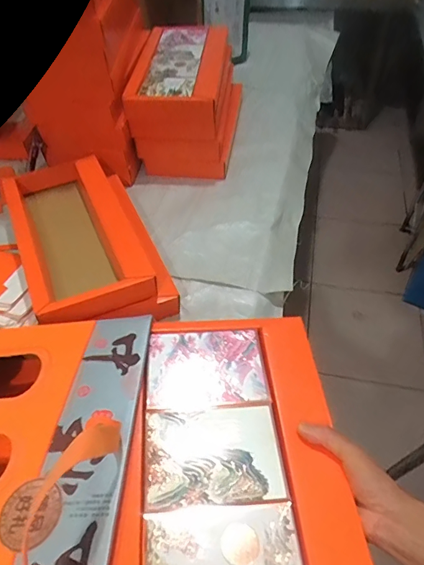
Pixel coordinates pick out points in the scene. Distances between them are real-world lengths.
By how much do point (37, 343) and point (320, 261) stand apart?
4.828 ft

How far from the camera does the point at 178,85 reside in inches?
39.26

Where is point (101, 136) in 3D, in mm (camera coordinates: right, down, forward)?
(-260, -344, 1033)

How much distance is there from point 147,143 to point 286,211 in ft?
1.216

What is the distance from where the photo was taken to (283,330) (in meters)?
0.518

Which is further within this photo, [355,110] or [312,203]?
[355,110]

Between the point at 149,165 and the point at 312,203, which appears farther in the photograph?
the point at 312,203

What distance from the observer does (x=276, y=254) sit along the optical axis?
0.975 meters

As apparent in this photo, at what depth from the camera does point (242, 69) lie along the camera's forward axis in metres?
1.481

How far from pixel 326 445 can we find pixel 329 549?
0.083 meters

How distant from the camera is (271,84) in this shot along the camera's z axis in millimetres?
1460

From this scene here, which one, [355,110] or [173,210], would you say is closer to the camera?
[173,210]

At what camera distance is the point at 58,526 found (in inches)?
13.80

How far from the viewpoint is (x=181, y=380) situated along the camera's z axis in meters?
0.460

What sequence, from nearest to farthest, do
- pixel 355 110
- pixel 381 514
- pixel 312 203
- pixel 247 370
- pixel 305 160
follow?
pixel 381 514 → pixel 247 370 → pixel 305 160 → pixel 312 203 → pixel 355 110

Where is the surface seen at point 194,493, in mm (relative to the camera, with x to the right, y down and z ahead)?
(-16, 185, 381)

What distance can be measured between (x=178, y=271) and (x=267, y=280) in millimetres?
196

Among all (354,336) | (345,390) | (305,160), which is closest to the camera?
(305,160)

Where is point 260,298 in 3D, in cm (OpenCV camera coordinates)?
(9.8, 3.1, 87.6)

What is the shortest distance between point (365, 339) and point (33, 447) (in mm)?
1453

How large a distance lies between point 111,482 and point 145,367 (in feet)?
0.400

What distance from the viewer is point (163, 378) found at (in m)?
0.460

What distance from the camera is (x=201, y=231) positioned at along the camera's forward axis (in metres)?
0.976
